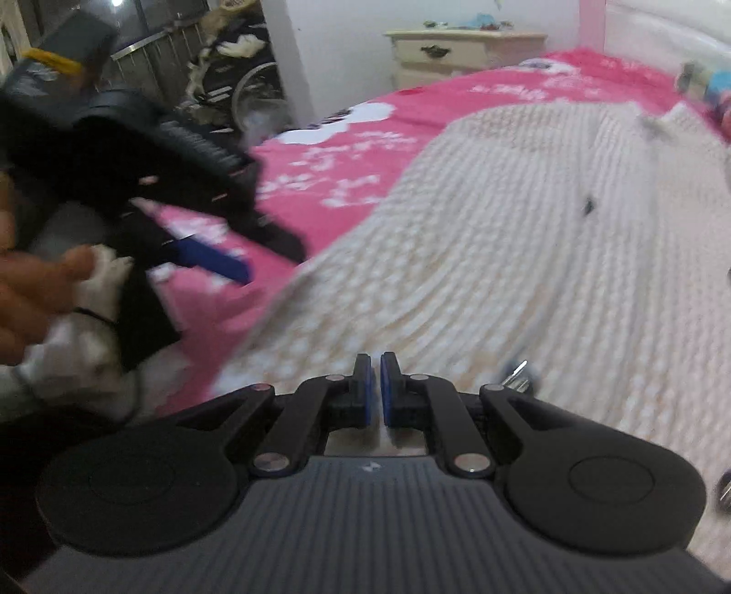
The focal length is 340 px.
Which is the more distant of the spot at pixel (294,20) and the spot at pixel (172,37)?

spot at pixel (172,37)

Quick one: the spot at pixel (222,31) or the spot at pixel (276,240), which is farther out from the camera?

spot at pixel (222,31)

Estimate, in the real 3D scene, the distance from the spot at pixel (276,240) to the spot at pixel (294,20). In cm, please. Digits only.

141.5

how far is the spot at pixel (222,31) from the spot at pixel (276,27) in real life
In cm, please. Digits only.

36.5

